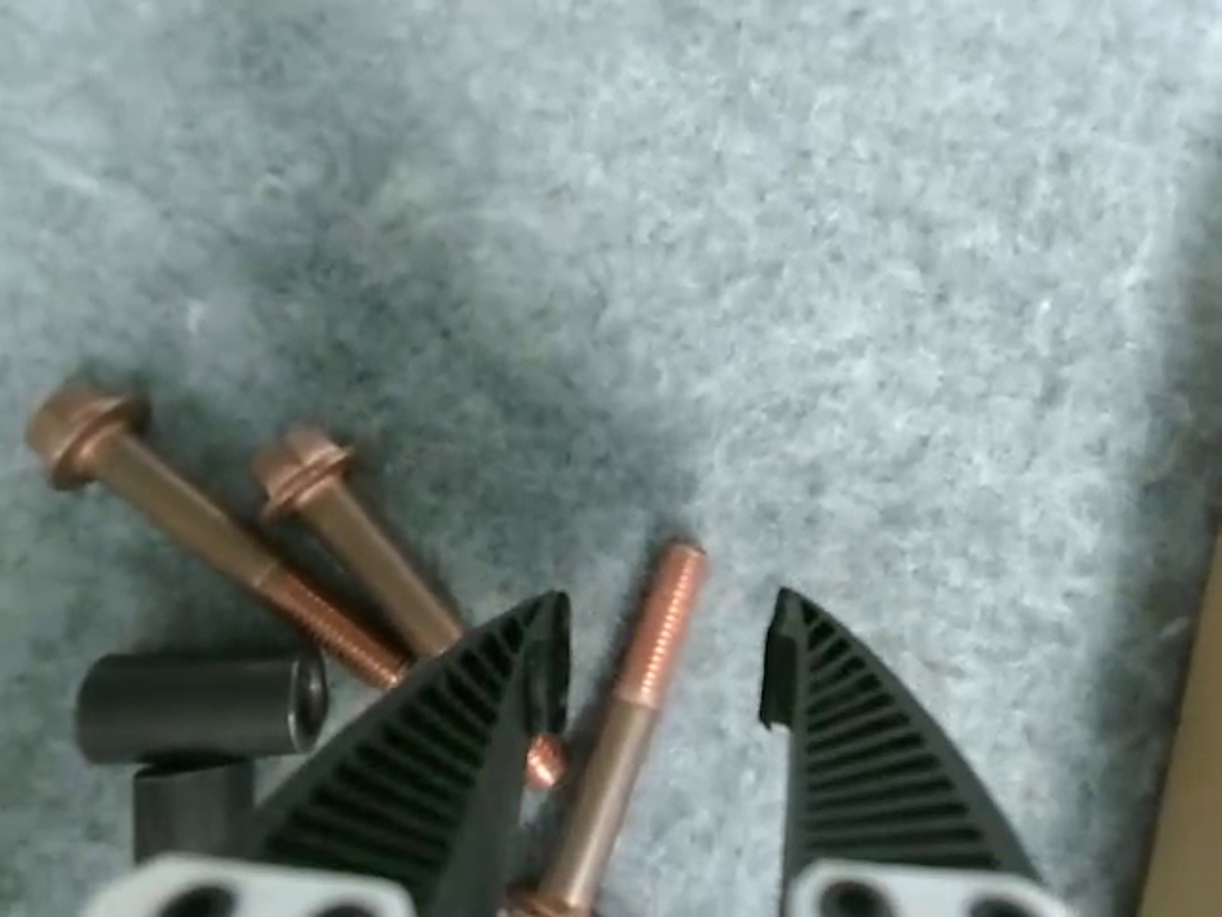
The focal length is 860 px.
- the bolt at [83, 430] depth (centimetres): 14.0
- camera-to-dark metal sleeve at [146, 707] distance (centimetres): 13.3
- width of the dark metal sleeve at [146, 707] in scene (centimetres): 1.5
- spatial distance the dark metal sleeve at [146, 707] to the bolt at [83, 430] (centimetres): 4.6
